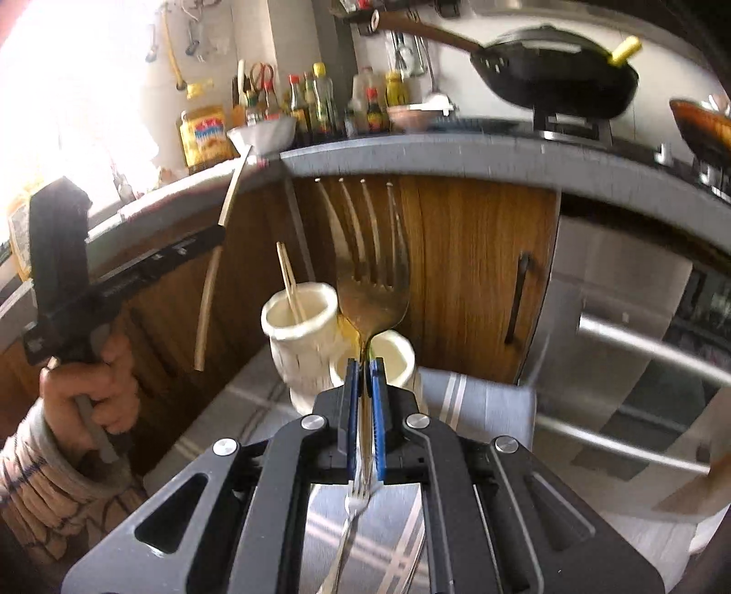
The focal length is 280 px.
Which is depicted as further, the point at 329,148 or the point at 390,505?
the point at 329,148

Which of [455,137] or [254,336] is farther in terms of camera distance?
[254,336]

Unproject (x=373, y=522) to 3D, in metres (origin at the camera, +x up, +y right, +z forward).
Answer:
(-0.228, 0.012, 0.221)

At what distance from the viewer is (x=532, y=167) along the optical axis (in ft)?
0.74

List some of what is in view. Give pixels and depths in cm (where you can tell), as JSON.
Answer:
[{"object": "white ceramic holder", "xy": [299, 329], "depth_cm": 25.5}, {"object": "shorter cup", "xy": [395, 357], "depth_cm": 27.2}, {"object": "gold fork", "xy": [373, 293]}, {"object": "striped grey cloth", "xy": [484, 407], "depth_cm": 31.3}]

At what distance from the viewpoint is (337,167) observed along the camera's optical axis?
391 mm

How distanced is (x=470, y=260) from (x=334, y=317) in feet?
0.70

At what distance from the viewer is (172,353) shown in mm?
414

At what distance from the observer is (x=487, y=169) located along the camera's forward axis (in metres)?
0.26

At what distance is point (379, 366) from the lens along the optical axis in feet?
0.38

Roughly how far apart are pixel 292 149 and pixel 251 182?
32.2cm

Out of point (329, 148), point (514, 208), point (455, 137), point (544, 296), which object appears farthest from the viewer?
point (329, 148)

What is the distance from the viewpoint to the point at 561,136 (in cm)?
33.5

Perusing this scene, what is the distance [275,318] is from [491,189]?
0.958 ft

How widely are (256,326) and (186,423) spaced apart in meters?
0.26

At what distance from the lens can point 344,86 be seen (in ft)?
2.52

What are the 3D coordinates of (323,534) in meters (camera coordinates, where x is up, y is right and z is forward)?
(-0.243, -0.040, 0.213)

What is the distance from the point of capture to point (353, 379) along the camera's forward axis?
0.353ft
